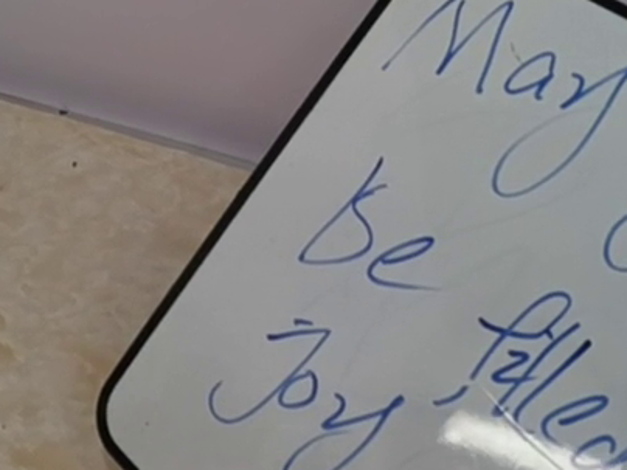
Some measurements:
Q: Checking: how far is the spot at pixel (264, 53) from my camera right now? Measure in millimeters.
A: 553 millimeters
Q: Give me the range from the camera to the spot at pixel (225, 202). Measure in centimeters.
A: 54.7 centimeters
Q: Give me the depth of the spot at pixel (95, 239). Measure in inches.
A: 19.6 inches
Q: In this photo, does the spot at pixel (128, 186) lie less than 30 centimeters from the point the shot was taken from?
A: Nope
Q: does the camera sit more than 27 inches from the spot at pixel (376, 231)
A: Nope
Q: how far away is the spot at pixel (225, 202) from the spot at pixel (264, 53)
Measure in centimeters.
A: 10.9 centimeters
